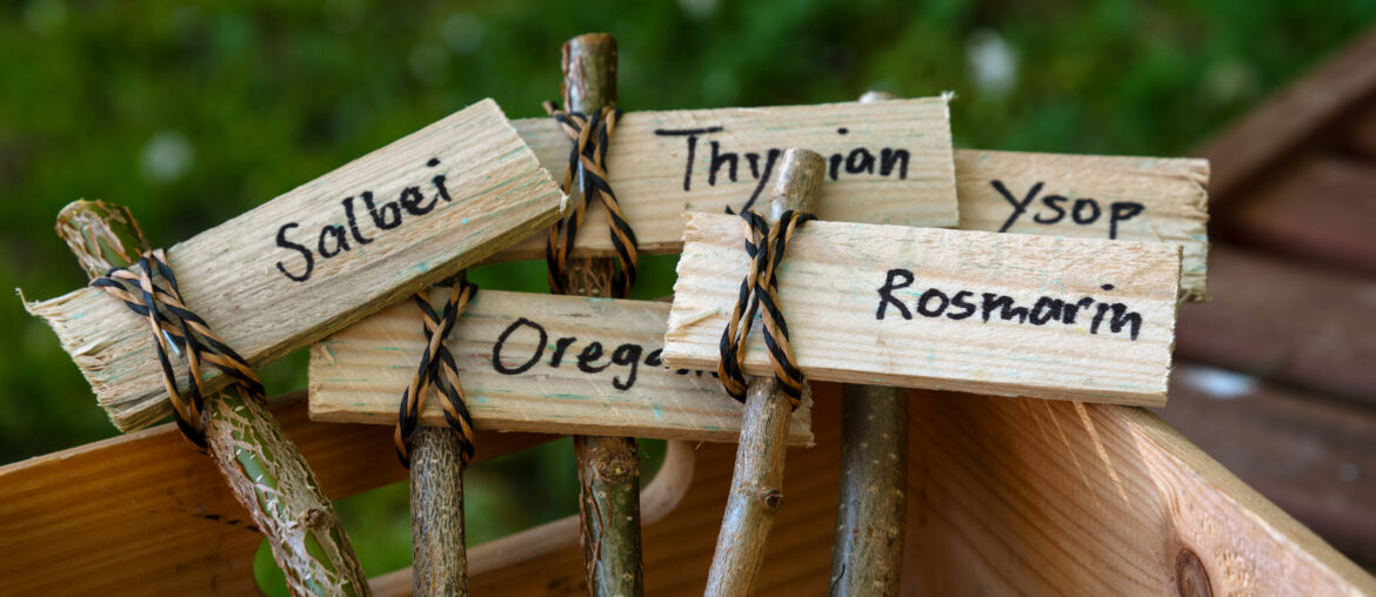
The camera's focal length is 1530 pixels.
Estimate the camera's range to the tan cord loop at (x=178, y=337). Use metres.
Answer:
That's 0.375 metres.
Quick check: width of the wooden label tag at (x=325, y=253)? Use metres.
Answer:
roughly 0.036 metres
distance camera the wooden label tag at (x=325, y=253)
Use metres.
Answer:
That's 0.390 metres.
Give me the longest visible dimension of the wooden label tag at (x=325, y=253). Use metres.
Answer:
Somewhere around 0.129 metres.
